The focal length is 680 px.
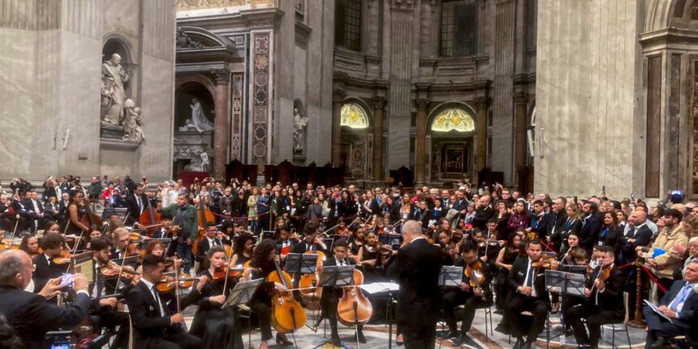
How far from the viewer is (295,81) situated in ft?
101

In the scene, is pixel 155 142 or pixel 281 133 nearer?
pixel 155 142

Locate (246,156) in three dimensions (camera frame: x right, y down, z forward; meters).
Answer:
(-4.41, -0.78, 29.30)

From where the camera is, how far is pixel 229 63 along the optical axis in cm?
2947

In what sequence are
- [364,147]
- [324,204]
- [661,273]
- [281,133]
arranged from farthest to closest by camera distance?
[364,147] → [281,133] → [324,204] → [661,273]

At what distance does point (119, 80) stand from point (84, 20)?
213 cm

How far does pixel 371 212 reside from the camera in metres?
19.6

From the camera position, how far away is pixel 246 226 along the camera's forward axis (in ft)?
65.9

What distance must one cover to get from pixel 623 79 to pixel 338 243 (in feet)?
32.6

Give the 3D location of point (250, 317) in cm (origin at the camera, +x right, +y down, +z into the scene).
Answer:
(-125, 182, 866)

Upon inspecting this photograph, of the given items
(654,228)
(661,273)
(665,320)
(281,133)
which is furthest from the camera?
(281,133)

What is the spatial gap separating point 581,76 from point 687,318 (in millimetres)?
11691

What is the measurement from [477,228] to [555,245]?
1442 mm

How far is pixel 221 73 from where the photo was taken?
29.2 meters

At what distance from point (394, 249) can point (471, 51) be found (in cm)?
2705

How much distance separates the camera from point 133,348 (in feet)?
21.0

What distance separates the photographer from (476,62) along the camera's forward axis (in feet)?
120

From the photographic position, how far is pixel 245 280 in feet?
25.5

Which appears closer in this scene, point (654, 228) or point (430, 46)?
point (654, 228)

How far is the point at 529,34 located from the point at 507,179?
7342 mm

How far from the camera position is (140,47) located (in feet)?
66.4

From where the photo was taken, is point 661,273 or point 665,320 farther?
point 661,273

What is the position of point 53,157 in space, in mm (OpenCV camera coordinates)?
(-7542, -445, 17375)
